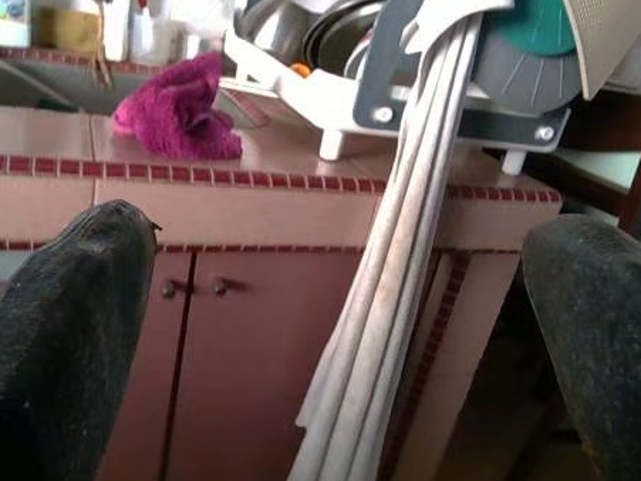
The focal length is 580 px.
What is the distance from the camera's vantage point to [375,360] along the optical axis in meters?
0.666

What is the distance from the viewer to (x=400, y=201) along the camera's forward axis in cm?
60.2

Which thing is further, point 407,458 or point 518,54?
point 407,458

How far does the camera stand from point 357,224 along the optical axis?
0.629 metres

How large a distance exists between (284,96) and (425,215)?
0.236 meters

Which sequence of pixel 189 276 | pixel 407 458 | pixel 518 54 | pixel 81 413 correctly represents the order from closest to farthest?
pixel 81 413 < pixel 518 54 < pixel 189 276 < pixel 407 458

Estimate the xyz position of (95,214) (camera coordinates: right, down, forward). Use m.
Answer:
(-0.035, -0.004, 0.087)

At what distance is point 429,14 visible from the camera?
1.767ft

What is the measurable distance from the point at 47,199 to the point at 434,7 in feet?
1.301

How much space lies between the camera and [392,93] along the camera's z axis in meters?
0.605

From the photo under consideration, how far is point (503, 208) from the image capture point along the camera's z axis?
2.309 ft

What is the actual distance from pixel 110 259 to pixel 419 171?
52.7 cm

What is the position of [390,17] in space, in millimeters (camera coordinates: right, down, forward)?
(68, -221, 558)

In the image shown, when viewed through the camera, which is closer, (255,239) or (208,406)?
(255,239)

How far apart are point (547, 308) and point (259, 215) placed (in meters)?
0.493

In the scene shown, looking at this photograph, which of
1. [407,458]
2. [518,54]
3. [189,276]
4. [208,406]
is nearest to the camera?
[518,54]

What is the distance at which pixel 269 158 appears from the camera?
2.016 ft

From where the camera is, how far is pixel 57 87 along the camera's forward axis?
0.883 m

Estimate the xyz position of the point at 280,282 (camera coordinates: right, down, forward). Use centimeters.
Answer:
(-5.0, 5.0, 69.8)

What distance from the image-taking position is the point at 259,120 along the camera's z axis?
2.551 feet

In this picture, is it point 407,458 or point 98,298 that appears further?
point 407,458

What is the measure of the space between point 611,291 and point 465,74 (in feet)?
1.670

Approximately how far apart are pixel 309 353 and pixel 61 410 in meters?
0.721
